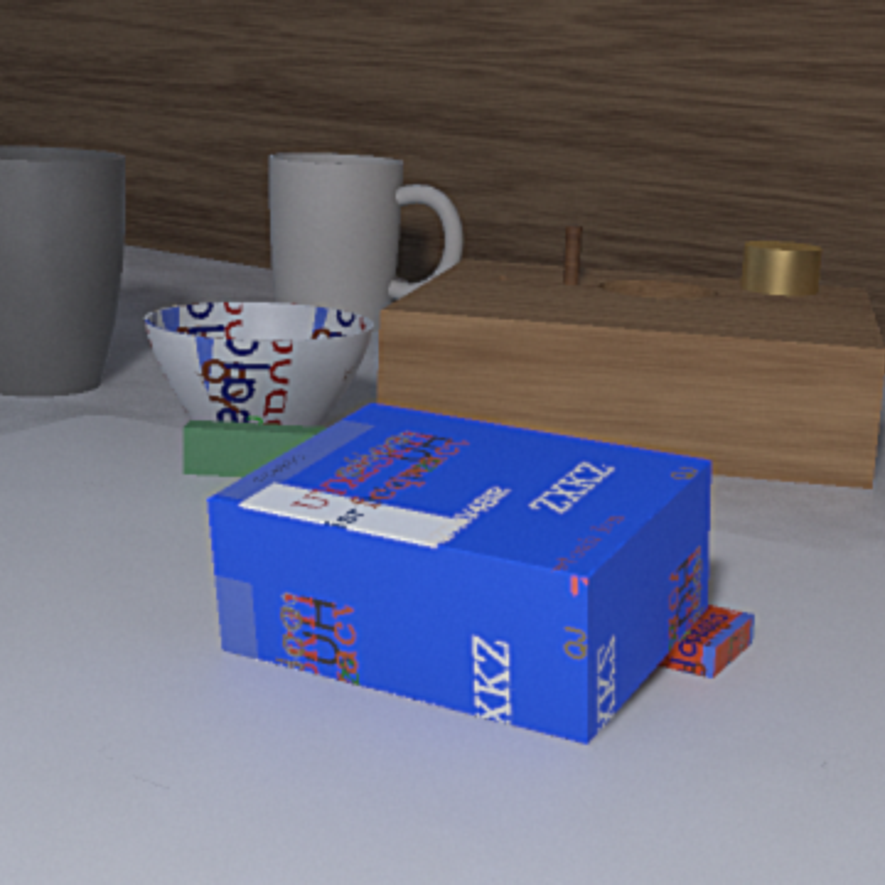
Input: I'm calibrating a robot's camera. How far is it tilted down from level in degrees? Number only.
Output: 14
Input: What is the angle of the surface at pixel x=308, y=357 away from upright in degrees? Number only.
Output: 16
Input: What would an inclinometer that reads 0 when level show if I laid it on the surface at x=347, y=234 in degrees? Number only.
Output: 87
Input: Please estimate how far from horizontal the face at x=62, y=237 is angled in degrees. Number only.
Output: 87
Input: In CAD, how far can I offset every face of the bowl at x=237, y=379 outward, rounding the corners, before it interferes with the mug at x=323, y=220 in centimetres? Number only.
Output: 19
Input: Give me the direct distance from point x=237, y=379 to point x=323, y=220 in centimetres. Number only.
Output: 28
